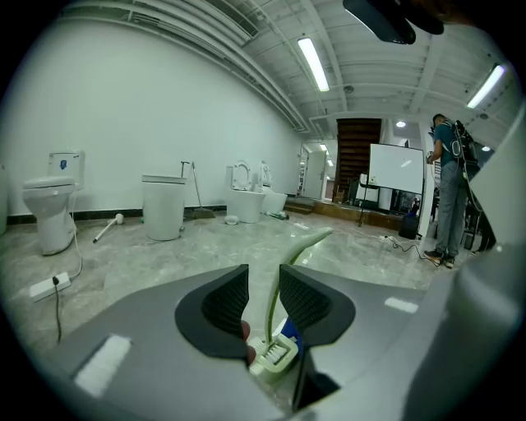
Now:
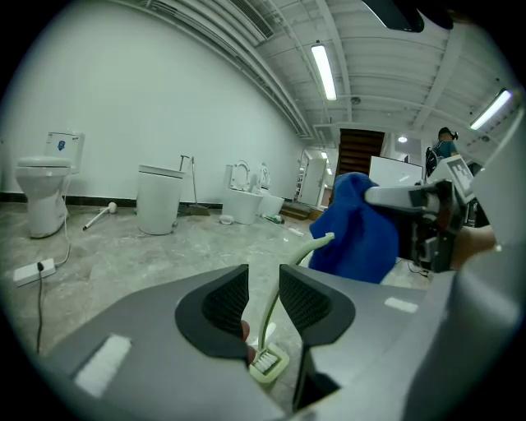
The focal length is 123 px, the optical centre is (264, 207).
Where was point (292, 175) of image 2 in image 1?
[293, 170]
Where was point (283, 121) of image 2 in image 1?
[278, 117]
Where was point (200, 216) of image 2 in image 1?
[206, 219]
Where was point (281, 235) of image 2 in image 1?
[287, 231]
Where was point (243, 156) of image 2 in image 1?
[242, 156]
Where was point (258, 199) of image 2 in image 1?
[261, 197]
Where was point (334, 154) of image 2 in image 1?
[333, 146]
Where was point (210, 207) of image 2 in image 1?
[215, 209]
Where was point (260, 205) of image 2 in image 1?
[264, 203]
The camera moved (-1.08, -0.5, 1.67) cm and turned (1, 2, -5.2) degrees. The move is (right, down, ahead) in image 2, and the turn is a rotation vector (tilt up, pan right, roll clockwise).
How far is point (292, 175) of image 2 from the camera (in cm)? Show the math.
Same point in image 1: (293, 170)
Lens distortion: small
With the camera's turn undone = (293, 170) rotated by (-1, -2, 5.2) degrees = (291, 175)
Parallax in x = 291 - 292 = -1 px, too small to triangulate
Estimated depth ≈ 351.1 cm
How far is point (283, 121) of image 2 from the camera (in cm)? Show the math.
Same point in image 1: (278, 117)
Lens distortion: too large to triangulate
Estimated depth ≈ 254.0 cm
